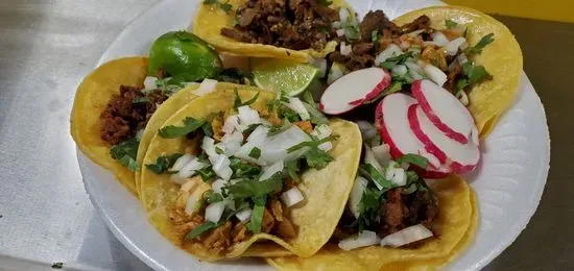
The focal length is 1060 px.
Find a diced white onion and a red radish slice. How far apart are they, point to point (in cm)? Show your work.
Diced white onion: pixel (406, 236), depth ≈ 52.9 cm
Red radish slice: pixel (354, 90), depth ≈ 57.7 cm
Difference in the image plane ≈ 7.9 cm
Depth difference = 57.7 - 52.9 = 4.8 cm
Straight-line distance = sqrt(difference in the image plane^2 + depth difference^2) = sqrt(7.9^2 + 4.8^2) = 9.2 cm
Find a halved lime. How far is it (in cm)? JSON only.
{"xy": [282, 75], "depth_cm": 59.9}
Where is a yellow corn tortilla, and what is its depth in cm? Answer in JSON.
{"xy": [311, 186], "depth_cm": 53.5}
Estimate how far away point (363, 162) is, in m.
0.546
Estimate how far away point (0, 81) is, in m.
0.702
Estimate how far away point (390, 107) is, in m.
0.562
